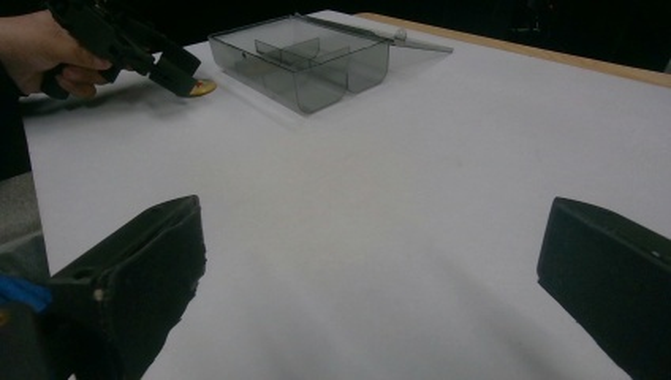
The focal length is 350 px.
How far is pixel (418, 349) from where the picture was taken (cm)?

15.5 centimeters

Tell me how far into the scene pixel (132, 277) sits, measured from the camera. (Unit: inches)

2.4 inches

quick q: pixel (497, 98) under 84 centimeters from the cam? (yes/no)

yes

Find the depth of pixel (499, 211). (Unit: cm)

21.9 centimeters

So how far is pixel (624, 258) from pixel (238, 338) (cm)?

15.2 centimeters

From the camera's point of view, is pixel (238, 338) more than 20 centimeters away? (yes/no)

no

